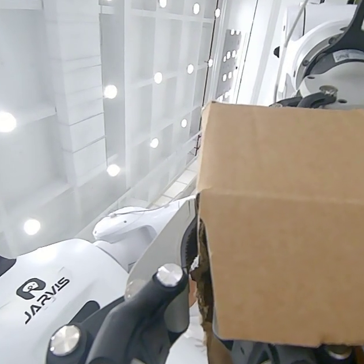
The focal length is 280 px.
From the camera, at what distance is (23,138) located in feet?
14.234

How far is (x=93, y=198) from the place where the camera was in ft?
17.338

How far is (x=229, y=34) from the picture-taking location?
6.573 metres

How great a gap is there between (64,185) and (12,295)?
4849 mm

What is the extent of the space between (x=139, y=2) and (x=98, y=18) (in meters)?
0.844

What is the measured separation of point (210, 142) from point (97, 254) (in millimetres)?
412

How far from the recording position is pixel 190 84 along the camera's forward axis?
6668 mm

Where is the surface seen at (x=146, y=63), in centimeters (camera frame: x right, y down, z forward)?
(-66.5, -224.3, 534.6)

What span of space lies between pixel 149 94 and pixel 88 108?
1.327 meters

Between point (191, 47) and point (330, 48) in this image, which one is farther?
point (191, 47)

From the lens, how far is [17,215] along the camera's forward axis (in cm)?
434.9

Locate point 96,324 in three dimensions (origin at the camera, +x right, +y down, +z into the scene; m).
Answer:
(-0.025, 0.041, 0.079)

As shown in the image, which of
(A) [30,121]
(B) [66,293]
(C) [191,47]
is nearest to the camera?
(B) [66,293]

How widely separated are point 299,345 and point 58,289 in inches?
14.89

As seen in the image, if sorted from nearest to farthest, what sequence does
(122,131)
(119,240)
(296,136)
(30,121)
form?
1. (296,136)
2. (119,240)
3. (30,121)
4. (122,131)

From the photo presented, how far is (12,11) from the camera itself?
3.729m

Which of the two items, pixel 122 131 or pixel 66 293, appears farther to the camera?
pixel 122 131

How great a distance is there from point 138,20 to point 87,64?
1.222 meters

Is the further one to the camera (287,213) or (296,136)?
(296,136)

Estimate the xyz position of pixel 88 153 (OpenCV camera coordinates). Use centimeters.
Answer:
(-162.1, -50.6, 500.1)

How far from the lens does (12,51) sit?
388.1cm

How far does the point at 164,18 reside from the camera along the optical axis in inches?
211.66

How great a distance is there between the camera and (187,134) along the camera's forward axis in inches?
279.26
